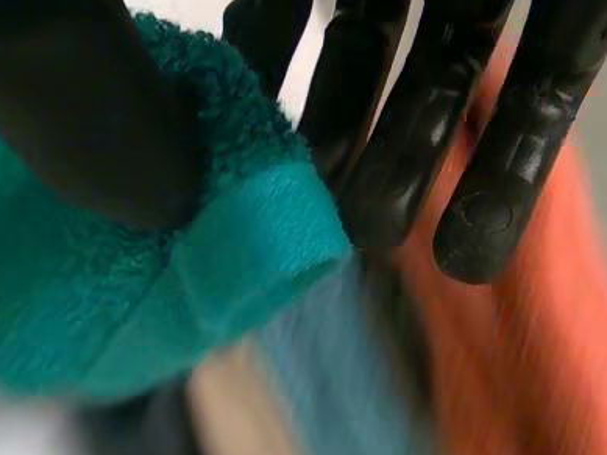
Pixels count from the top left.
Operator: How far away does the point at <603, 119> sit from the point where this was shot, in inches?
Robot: 23.3 in or so.
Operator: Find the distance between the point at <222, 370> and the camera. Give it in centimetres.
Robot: Maybe 24.1 cm.
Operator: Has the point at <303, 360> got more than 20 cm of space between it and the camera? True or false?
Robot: True.
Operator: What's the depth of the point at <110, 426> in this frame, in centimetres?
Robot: It's roughly 21.2 cm from the lens.
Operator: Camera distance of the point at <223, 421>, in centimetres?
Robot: I'd estimate 24.2 cm.
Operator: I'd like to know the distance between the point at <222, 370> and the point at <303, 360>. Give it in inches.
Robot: Around 1.3 in, point to point.
